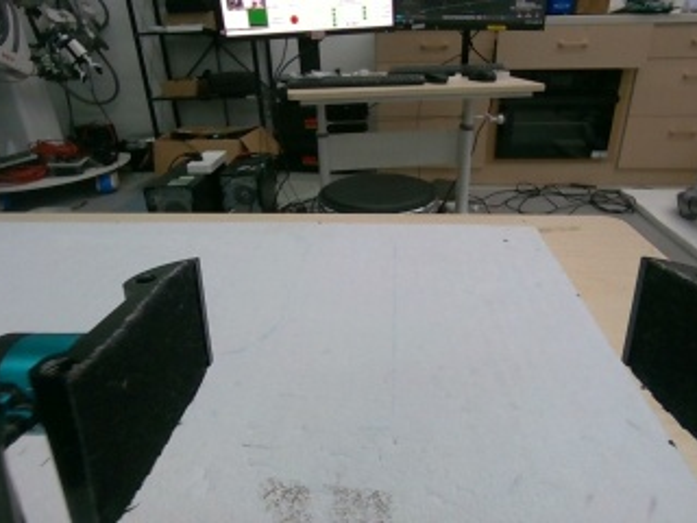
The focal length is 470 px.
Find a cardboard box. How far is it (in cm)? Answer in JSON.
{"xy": [238, 140], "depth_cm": 253.5}
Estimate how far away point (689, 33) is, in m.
2.22
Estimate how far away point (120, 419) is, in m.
0.07
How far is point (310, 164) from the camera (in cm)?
295.4
